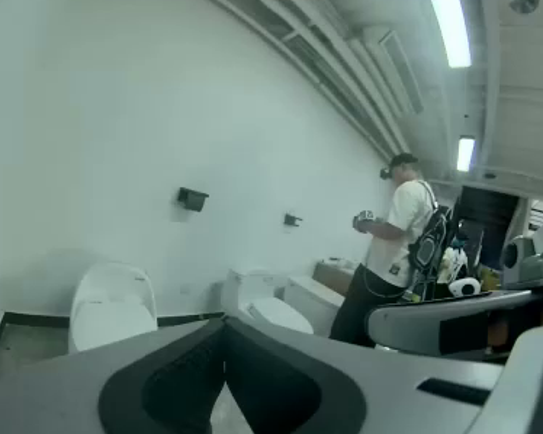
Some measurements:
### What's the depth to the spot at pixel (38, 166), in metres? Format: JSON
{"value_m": 0.73}

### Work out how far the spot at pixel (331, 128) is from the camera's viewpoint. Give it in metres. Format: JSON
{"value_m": 2.51}

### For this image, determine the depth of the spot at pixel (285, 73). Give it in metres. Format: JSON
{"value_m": 1.84}

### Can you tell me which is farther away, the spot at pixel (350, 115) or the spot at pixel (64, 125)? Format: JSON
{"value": "spot at pixel (350, 115)"}

